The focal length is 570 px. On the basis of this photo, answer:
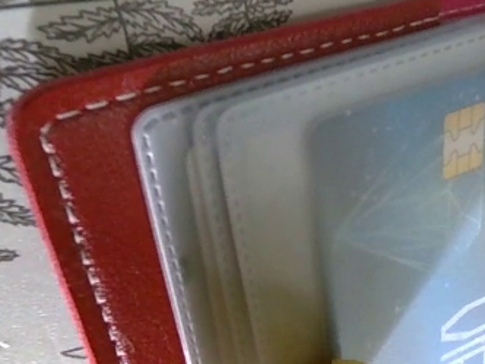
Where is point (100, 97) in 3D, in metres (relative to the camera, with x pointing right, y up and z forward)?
(-0.015, 0.009, 0.065)

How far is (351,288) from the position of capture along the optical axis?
3.42 inches

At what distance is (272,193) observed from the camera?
0.075 m

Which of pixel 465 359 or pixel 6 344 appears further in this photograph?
pixel 465 359

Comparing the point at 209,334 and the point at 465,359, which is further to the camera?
the point at 465,359

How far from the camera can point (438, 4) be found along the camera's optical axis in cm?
7.9

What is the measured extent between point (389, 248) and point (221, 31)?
4.2 centimetres

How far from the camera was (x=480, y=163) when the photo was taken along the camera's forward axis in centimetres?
8.8

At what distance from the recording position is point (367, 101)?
0.075 m

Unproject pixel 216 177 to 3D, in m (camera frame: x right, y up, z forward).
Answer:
(-0.003, 0.001, 0.071)

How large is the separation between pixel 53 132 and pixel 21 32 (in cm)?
1.1

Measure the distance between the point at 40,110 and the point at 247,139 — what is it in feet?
0.076

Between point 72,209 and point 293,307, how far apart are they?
34 millimetres

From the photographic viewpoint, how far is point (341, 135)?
7.6cm

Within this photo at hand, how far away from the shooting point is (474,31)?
0.259ft

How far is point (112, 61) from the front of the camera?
2.64 inches
